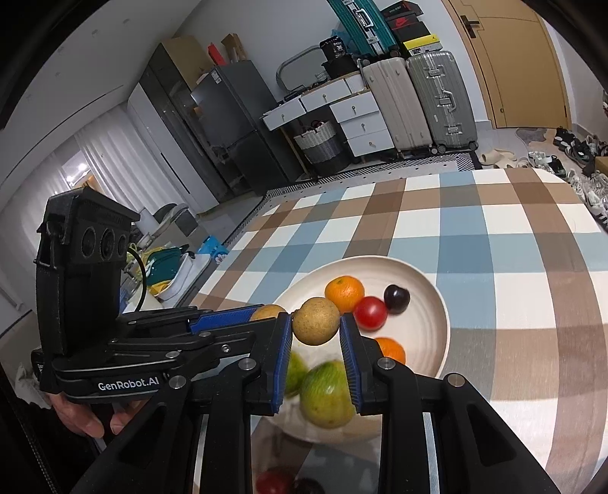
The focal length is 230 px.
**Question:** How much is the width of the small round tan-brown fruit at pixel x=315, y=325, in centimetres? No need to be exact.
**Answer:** Somewhere near 2 centimetres.

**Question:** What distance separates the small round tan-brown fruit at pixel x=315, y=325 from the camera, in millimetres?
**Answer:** Close to 115 millimetres.

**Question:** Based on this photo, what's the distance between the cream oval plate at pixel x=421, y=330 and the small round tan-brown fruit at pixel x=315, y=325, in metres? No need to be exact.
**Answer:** roughly 0.12 metres

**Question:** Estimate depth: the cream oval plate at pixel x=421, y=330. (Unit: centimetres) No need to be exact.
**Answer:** Roughly 19 centimetres.

